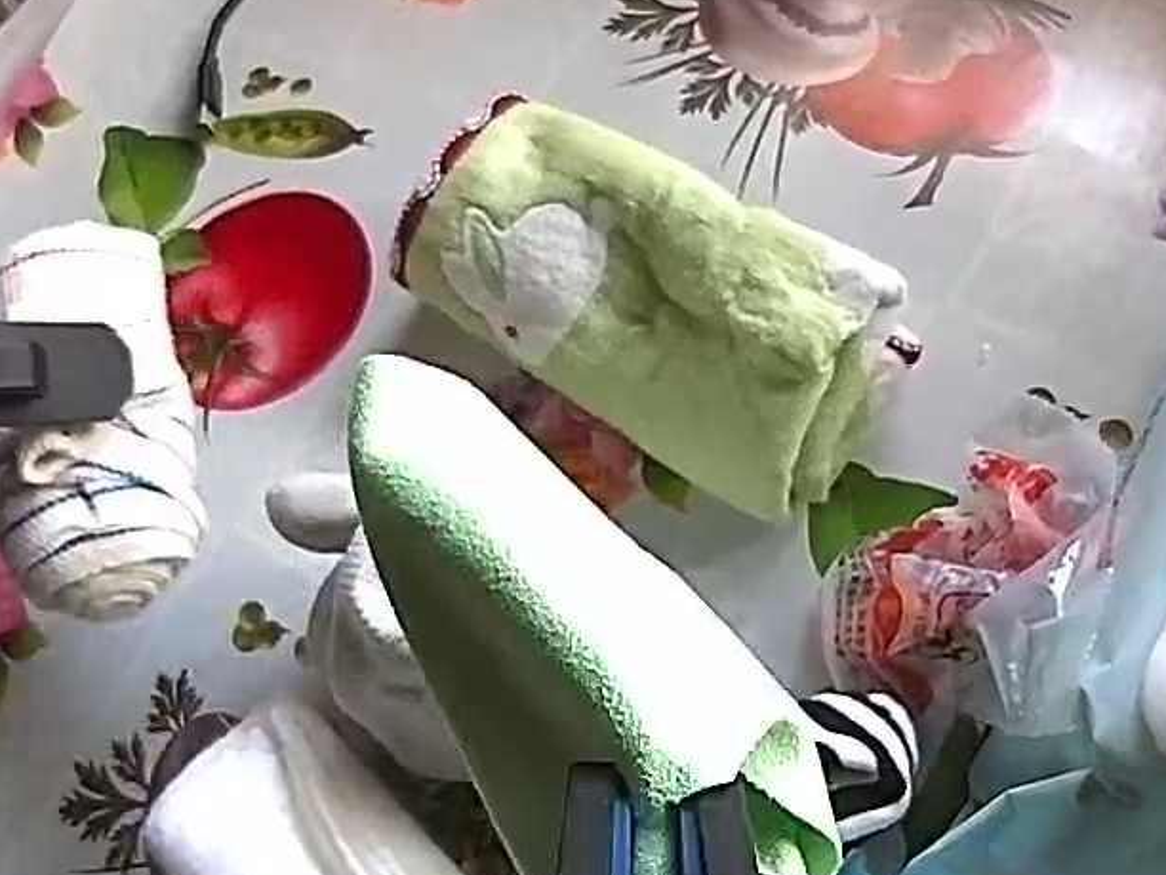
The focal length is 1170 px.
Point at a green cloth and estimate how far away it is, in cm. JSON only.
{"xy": [675, 309], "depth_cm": 24.2}
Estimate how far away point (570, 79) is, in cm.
31.0
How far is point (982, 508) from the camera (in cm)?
21.5
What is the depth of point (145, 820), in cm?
23.0
